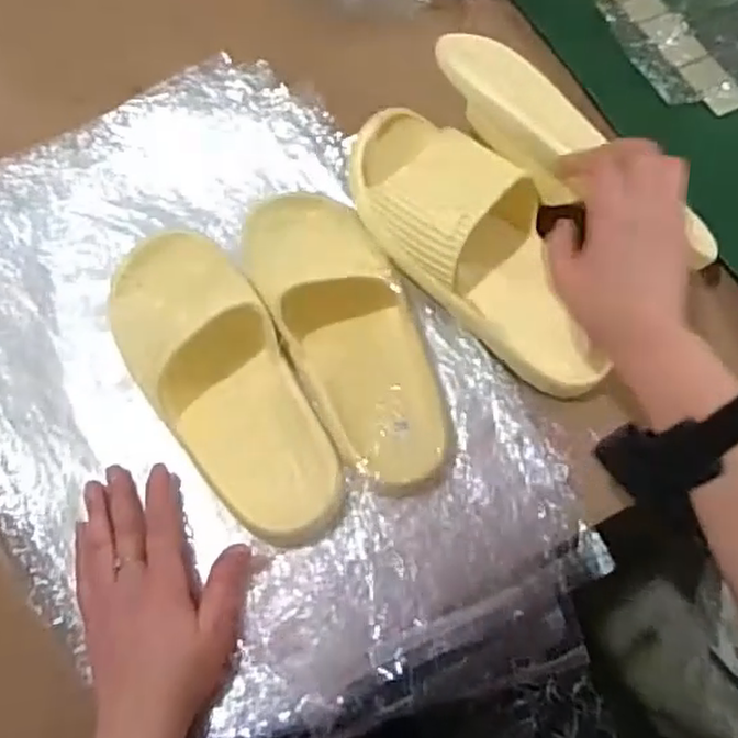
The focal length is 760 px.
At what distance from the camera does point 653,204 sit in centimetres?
47.5

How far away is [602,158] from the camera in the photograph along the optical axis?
0.494 meters

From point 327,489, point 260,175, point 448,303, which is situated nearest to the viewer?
point 327,489

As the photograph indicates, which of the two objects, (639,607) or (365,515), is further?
(639,607)

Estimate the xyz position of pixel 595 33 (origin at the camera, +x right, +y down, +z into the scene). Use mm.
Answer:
(216, -319, 721)

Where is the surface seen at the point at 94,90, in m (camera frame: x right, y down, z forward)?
(-0.261, -0.265, 0.722)

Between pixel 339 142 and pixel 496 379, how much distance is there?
241mm

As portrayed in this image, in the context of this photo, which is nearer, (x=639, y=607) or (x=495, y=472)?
(x=495, y=472)

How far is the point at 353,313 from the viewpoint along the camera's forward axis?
539mm

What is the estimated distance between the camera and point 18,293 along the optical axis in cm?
57.4

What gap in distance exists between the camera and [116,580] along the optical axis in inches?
19.28

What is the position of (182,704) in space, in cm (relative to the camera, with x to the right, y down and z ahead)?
(-11.4, 20.5, 46.3)

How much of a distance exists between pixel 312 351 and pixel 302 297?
4.6cm

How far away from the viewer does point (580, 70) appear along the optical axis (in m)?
0.707

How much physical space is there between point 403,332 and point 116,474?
0.749 ft

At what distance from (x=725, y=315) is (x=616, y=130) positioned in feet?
0.635

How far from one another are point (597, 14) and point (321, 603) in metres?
0.596

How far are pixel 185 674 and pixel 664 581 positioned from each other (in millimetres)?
460

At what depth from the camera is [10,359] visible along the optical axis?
558 mm

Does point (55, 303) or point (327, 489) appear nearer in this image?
point (327, 489)

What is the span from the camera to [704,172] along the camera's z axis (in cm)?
68.5

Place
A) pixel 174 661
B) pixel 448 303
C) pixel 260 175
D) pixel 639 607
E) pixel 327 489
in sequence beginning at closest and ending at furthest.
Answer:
pixel 174 661
pixel 327 489
pixel 448 303
pixel 260 175
pixel 639 607

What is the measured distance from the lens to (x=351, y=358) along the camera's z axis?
21.86 inches
